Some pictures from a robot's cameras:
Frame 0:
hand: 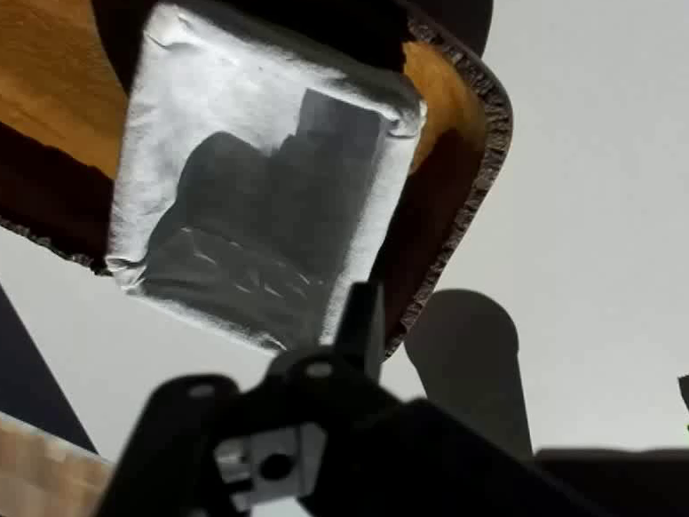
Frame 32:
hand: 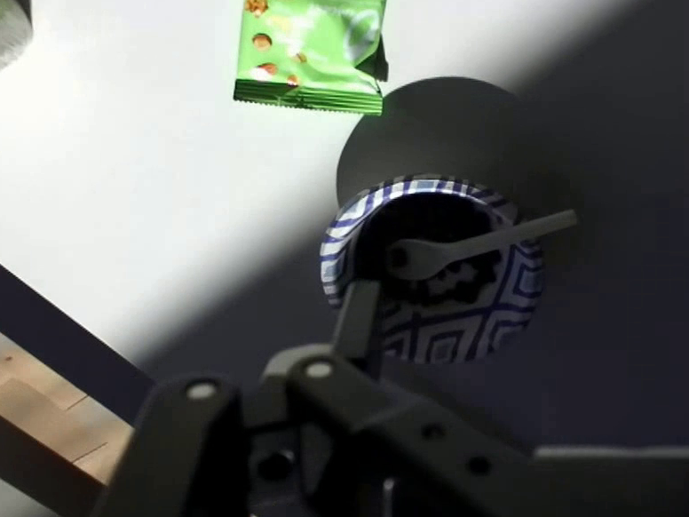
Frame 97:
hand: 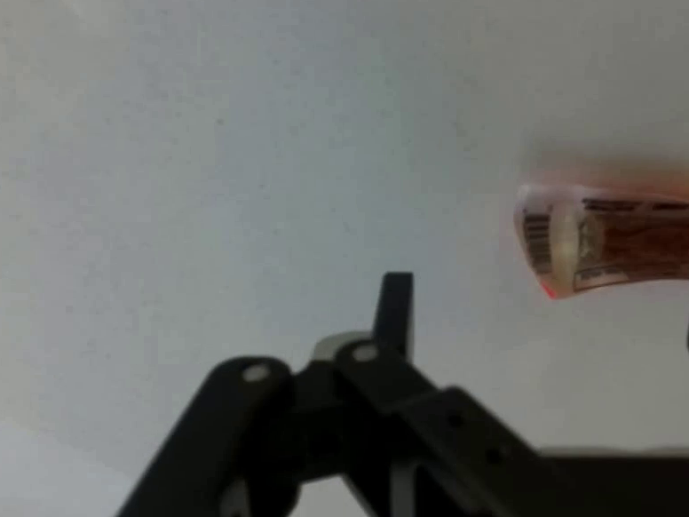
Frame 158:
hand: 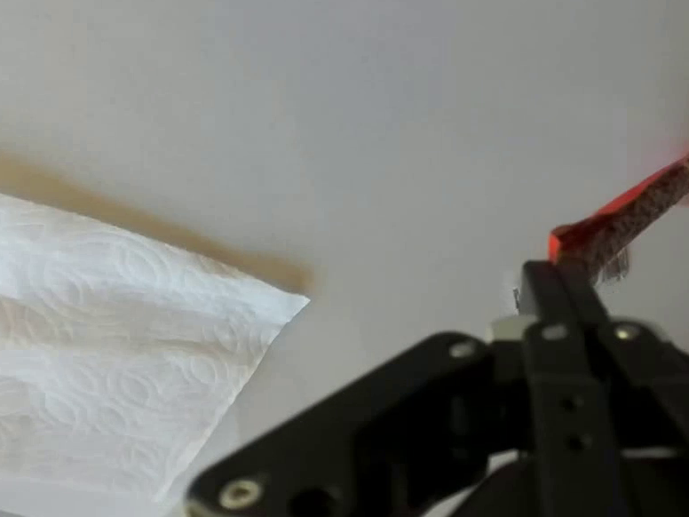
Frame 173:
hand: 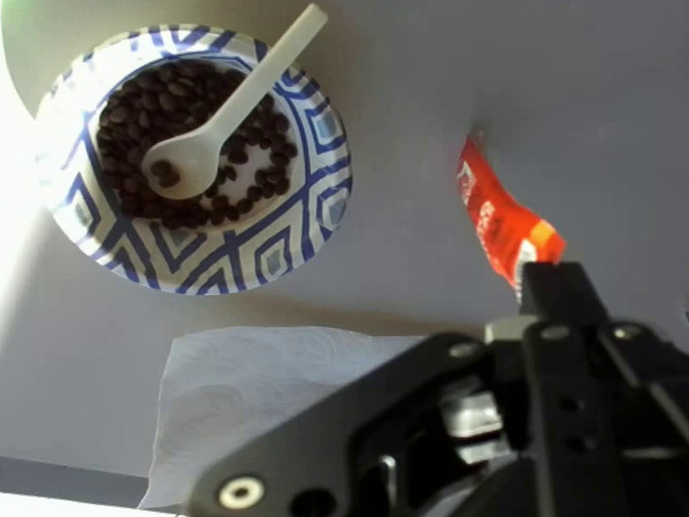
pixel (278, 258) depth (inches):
15.4
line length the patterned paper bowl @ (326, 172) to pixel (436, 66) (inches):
3.4
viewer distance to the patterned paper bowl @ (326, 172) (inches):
14.4
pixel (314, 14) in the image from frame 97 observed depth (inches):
5.9
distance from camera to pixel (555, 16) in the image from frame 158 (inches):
11.0
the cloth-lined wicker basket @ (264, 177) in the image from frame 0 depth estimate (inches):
17.3
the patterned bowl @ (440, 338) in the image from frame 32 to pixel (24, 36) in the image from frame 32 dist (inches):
13.0
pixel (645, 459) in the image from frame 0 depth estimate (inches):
3.6
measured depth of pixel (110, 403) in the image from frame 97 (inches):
7.4
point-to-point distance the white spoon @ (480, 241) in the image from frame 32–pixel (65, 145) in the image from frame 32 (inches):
11.4
